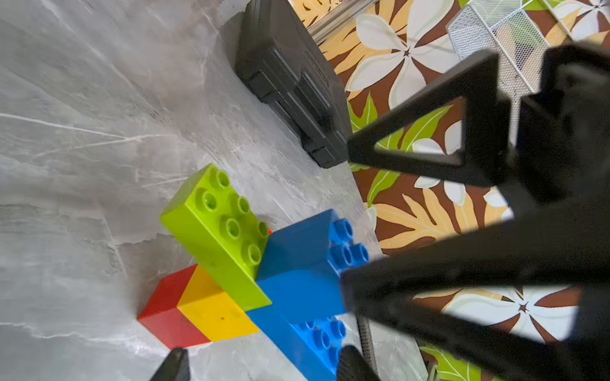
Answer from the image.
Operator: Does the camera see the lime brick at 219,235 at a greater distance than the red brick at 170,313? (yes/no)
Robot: no
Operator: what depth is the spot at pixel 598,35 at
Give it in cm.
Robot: Maybe 57.7 cm.
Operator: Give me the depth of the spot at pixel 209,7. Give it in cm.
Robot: It's about 40.9 cm away.
